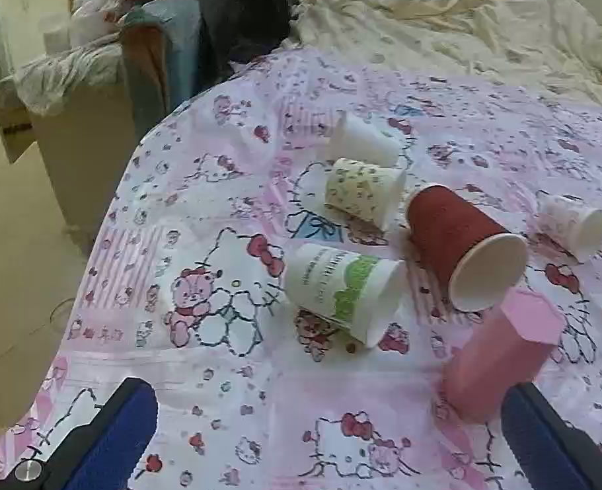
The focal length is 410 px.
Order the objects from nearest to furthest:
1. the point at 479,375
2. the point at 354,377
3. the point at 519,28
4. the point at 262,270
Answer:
the point at 479,375 < the point at 354,377 < the point at 262,270 < the point at 519,28

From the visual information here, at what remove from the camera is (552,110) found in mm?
765

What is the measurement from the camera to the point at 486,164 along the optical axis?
0.553 metres

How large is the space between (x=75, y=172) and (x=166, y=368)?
0.735 meters

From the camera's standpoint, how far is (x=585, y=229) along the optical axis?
0.377 meters

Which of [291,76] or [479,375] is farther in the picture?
[291,76]

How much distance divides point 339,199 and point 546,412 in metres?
0.352

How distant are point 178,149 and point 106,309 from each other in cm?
22.8

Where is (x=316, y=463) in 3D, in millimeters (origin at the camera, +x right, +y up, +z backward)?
(8, -141, -237)

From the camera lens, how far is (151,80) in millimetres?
499

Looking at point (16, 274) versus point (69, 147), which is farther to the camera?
point (16, 274)

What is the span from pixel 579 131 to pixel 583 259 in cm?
46.1

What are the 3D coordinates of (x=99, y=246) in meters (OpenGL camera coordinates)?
(-0.210, 0.000, -0.389)

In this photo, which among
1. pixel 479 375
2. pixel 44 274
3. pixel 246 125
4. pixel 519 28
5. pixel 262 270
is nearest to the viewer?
pixel 479 375

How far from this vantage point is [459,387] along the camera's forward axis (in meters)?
0.270

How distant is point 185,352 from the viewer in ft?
0.950

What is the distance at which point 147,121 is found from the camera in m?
0.546

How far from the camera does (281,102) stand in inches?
23.83

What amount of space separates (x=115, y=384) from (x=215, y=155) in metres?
0.305

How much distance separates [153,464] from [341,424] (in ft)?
0.429

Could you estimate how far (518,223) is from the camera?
0.457 metres

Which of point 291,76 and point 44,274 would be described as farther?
point 44,274

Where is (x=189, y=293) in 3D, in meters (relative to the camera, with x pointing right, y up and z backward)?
(-0.093, -0.040, -0.331)
